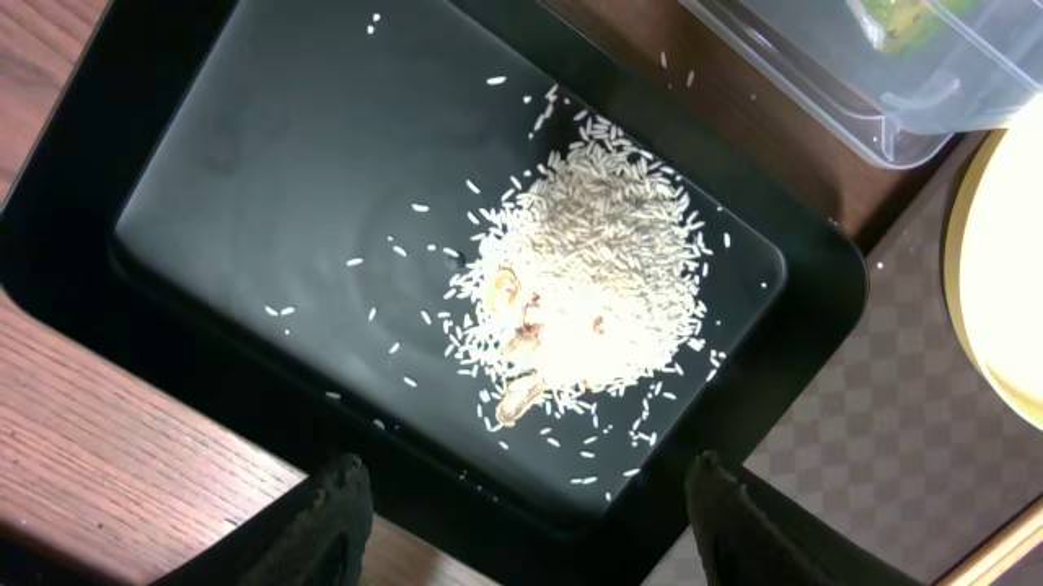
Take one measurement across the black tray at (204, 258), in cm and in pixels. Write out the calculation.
Real size: about 27.5 cm
Edge pixels: (90, 48), (763, 433)
Size in the image = sqrt((763 - 90)^2 + (433 - 48)^2) = 775 px
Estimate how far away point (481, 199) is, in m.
0.217
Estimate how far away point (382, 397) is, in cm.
23.3
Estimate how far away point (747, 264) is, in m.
0.227
